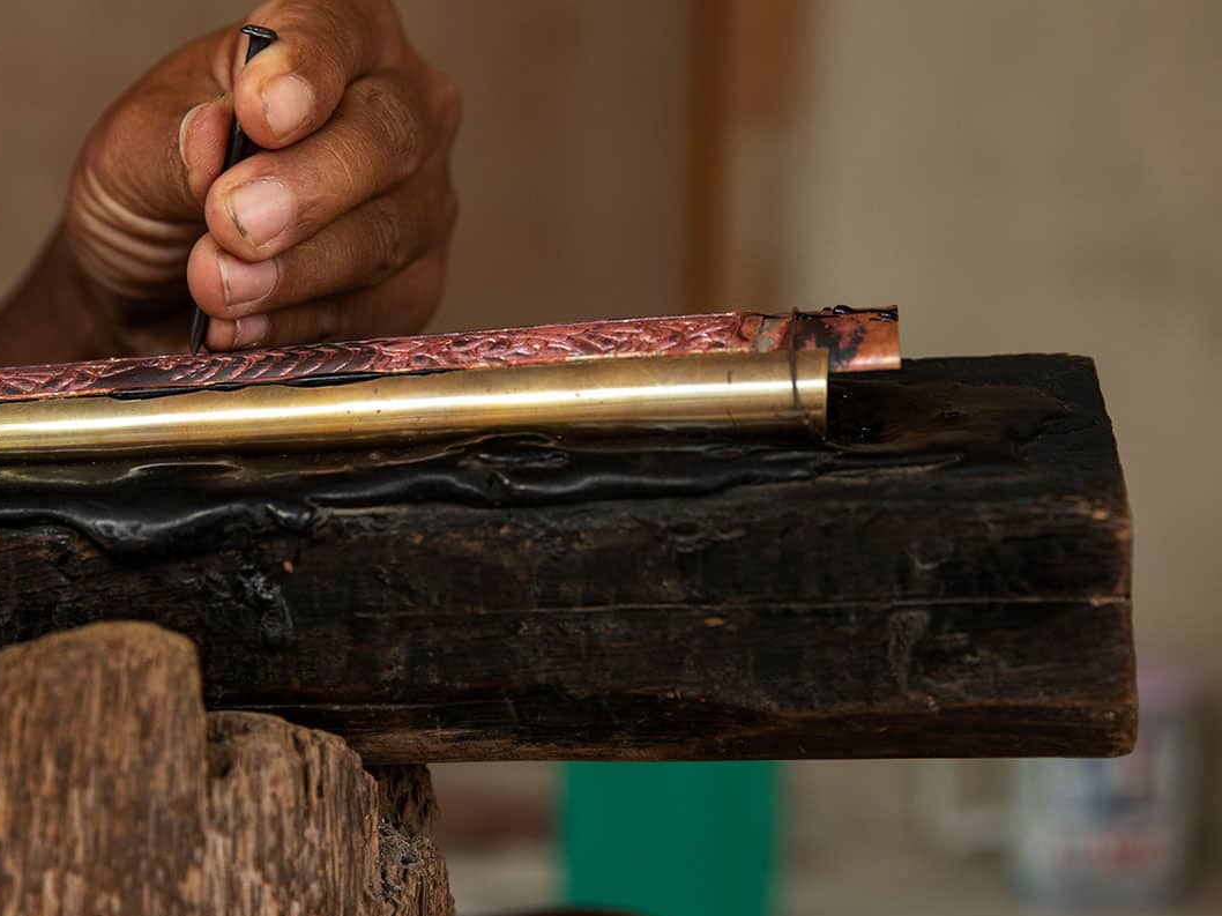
[request] How long is the black metal tool from one end to the other (mm)?
[reply] 93mm.
[request] What distance separates the black metal tool from the camera (mm)?
[reply] 675mm.
